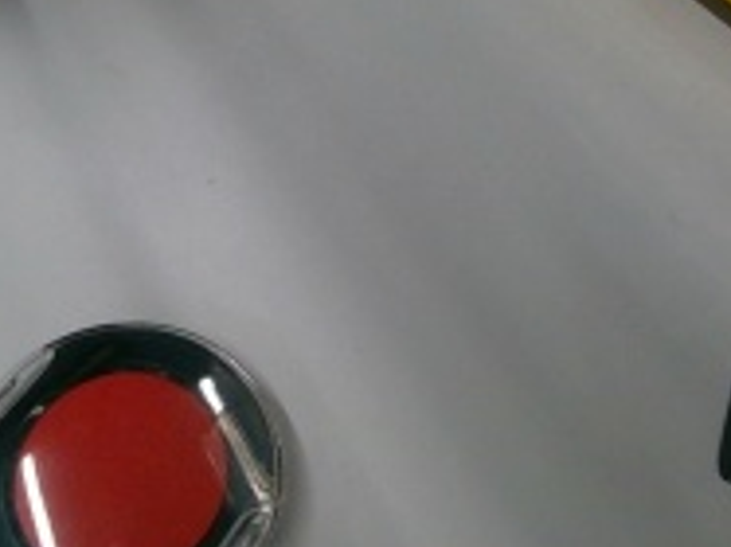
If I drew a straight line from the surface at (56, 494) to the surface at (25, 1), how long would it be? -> ~15.5 centimeters
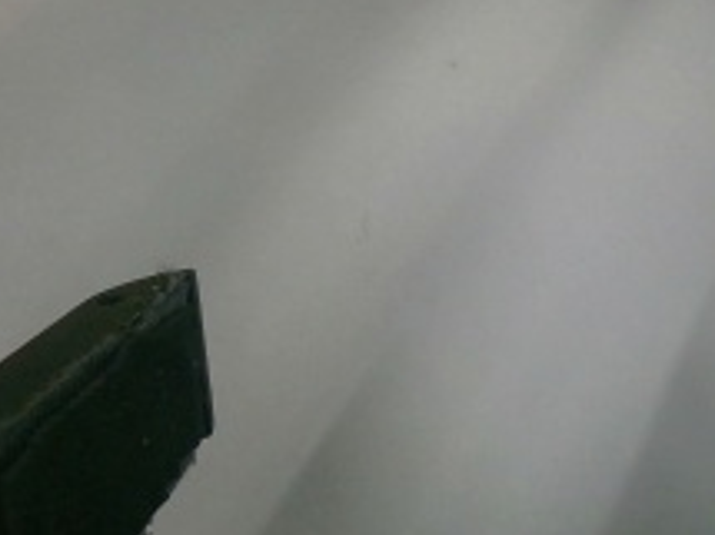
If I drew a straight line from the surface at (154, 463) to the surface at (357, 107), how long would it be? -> ~10.1 centimeters
